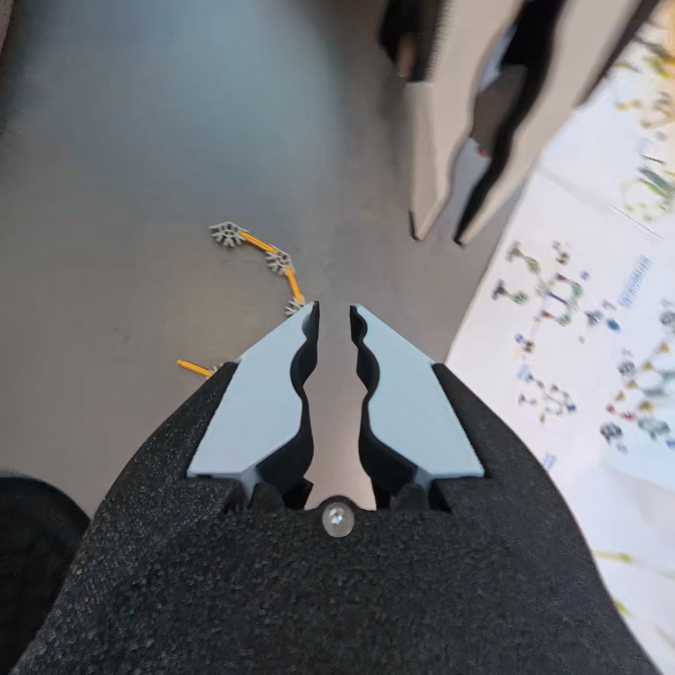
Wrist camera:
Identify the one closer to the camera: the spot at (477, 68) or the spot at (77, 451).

The spot at (477, 68)

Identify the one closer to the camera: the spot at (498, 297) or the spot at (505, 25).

The spot at (505, 25)

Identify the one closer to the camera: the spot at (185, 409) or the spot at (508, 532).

The spot at (508, 532)

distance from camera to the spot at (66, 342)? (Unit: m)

0.173 m

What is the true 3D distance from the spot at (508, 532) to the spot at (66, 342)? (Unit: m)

0.234 m

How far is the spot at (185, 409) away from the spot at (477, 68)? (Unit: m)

0.153 m

